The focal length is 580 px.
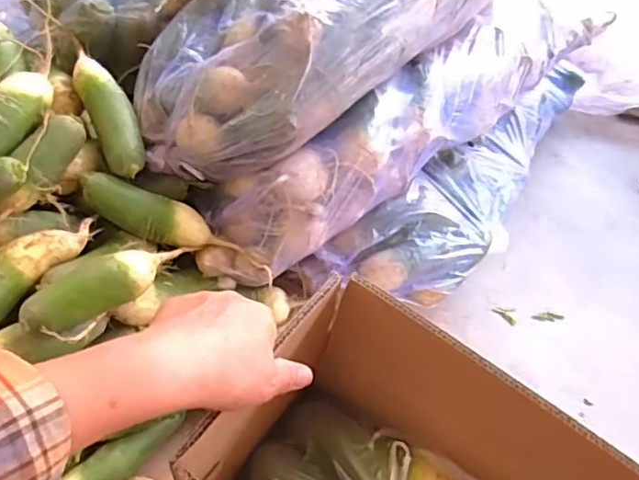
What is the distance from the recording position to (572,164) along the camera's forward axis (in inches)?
48.80

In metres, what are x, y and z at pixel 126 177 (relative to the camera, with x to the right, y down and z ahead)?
(-0.252, -0.081, 0.725)

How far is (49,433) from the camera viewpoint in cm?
25.6

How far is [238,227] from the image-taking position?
2.566ft

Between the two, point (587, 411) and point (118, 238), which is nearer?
point (118, 238)

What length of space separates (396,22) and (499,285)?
49.6 cm

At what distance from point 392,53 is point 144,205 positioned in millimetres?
371

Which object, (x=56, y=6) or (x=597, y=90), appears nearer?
(x=56, y=6)

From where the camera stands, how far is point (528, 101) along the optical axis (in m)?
1.106

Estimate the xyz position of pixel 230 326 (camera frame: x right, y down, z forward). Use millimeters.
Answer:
(-54, 52, 346)

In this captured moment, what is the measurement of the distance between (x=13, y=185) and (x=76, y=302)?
15.3cm

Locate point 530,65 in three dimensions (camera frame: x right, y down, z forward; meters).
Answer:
(0.337, -0.282, 0.950)

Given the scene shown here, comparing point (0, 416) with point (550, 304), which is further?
point (550, 304)

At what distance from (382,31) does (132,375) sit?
0.572 m

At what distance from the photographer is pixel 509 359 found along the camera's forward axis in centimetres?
94.4

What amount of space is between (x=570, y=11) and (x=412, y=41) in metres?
0.434

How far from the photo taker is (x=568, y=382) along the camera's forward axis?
92.9 cm

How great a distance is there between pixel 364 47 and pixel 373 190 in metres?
0.185

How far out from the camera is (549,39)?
37.80 inches

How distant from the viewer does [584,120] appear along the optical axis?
1346mm

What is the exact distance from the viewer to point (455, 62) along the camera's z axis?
2.832ft

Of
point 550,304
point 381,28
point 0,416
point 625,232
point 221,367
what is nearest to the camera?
point 0,416

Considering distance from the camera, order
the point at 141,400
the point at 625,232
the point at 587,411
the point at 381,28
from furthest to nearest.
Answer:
the point at 625,232
the point at 587,411
the point at 381,28
the point at 141,400
